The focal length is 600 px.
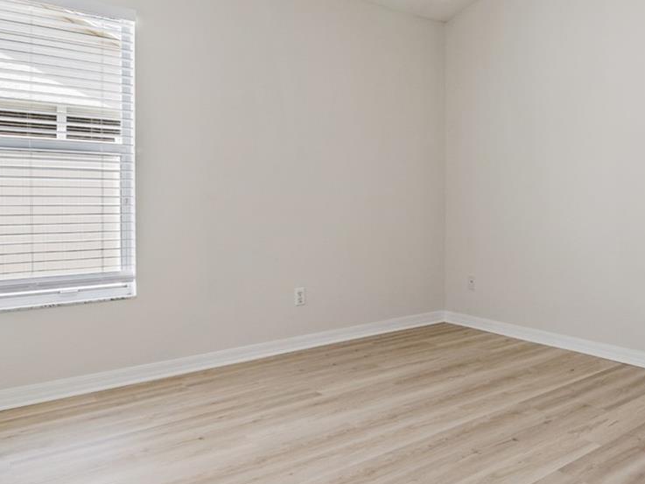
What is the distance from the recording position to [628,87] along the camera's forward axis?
11.3 ft

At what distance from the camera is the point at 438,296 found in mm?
5058

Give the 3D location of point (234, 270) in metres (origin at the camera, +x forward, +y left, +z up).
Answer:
(4.07, 0.51, -0.17)

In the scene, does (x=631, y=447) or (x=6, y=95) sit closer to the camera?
(x=631, y=447)

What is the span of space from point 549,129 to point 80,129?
2911 mm

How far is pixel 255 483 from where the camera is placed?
2.36 meters

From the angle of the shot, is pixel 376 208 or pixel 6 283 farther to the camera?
pixel 376 208

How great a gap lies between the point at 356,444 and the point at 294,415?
1.64ft

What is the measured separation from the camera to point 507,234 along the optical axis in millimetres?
4436

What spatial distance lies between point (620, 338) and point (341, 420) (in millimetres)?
1907

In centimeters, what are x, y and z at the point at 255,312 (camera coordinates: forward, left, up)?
(416, 39, -45)

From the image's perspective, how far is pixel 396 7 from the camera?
4634mm

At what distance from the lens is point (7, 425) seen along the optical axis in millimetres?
3198

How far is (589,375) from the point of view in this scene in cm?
330

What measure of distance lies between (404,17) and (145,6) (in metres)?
1.99

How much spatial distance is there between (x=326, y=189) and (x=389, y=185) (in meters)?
0.57

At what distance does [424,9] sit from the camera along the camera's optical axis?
4.68m

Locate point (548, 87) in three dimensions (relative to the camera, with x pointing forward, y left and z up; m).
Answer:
(4.01, -1.61, 1.11)

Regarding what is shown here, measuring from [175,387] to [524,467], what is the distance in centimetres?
208

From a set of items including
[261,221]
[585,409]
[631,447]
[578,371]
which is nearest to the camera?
[631,447]

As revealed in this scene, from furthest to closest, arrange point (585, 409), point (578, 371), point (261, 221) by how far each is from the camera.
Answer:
1. point (261, 221)
2. point (578, 371)
3. point (585, 409)

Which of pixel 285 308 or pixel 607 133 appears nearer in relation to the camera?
pixel 607 133

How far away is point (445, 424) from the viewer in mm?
2773
